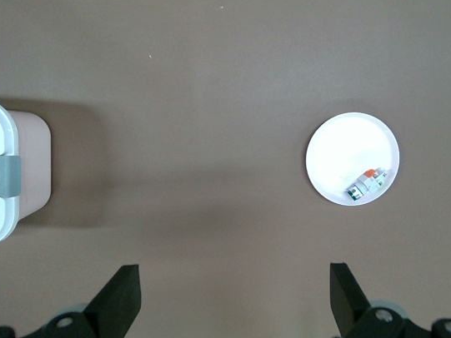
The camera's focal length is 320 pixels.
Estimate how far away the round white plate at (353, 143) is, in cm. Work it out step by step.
Actual size ≈ 18.4 cm
Edges: (352, 112), (352, 205)
Apparent size = 205 − 112 = 93 px
Depth = focal length × actual size ÷ apparent size = 320 × 18.4 ÷ 93 = 63.3 cm
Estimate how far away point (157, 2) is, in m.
0.62
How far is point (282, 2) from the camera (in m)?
0.62
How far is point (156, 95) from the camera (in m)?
0.64
